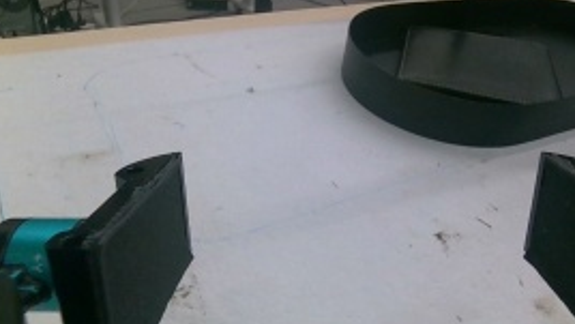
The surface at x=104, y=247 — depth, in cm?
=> The surface at x=104, y=247 lies at roughly 7.0 cm from the camera.
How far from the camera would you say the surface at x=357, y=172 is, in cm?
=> The range from the camera to the surface at x=357, y=172 is 24.6 cm.
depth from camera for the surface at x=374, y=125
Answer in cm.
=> The distance between the lens and the surface at x=374, y=125 is 28.3 cm.
